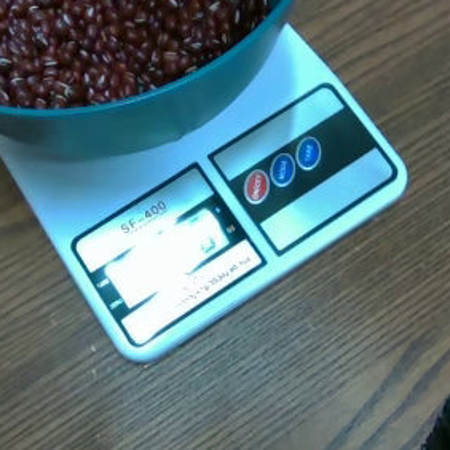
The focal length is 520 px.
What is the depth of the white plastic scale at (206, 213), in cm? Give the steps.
Physical size: about 15.2 cm
Opposite edges: (59, 253), (339, 81)
Size in pixels = sqrt((339 - 59)^2 + (253 - 81)^2) = 329 px
Distance = focal length * physical size / size in pixels = 520 * 15.2 / 329 = 24.0 cm
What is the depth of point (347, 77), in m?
0.266
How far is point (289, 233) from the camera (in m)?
0.227
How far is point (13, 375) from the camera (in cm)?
23.4
